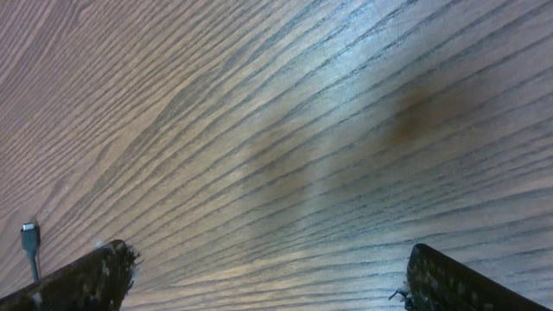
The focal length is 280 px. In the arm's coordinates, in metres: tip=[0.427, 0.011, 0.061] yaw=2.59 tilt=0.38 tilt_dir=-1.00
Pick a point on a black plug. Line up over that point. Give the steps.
Black plug: at (29, 230)
Where the gripper would land: (315, 186)
Error right in the picture ≈ -0.282 m
Error up in the picture ≈ -0.088 m
Picture right, in the arm's axes = (cos(yaw), sin(yaw)) = (cos(2.59), sin(2.59)) = (-0.852, 0.524)
Picture up, in the arm's axes = (-sin(yaw), cos(yaw)) = (-0.524, -0.852)
Move = error right · picture right + error up · picture up = -0.282 · (-0.852, 0.524) + (-0.088) · (-0.524, -0.852) = (0.286, -0.073) m
Target = tip + move = (0.427, 0.011) + (0.286, -0.073) = (0.713, -0.062) m
Length of the move = √(0.286² + (-0.073)²) = 0.295 m
Already lined up (within 0.02 m)? 0.295 ≥ 0.02, so no
